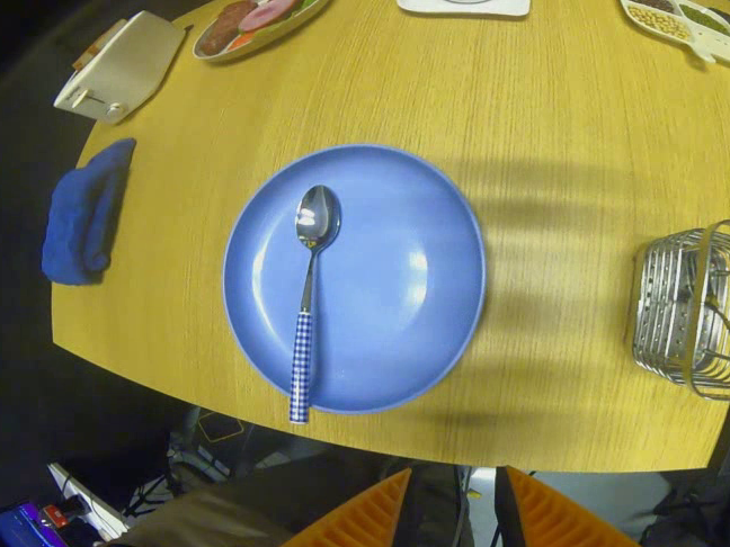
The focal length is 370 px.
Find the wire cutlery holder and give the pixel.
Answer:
[719,305]

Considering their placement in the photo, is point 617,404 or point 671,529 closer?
point 617,404

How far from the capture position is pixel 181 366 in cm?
34.6

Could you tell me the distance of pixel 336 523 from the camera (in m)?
0.091

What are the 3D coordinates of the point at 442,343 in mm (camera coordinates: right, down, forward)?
(51, 53, 237)

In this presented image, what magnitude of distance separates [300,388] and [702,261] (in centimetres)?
26.1

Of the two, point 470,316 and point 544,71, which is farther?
point 544,71

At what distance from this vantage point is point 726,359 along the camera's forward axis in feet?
0.571

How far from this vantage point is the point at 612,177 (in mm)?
231

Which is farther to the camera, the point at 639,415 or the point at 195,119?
the point at 195,119

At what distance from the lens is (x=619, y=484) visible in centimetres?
69.8

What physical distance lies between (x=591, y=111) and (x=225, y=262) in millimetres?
329

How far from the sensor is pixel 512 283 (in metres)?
0.247

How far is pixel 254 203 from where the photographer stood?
28.7 cm

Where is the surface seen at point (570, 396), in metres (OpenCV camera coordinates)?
(0.146, 0.101, 0.222)

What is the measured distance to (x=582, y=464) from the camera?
0.686ft

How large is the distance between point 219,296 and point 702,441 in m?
0.457

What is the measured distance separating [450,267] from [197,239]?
0.828 feet

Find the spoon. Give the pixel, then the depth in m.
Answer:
[308, 298], 0.269 m
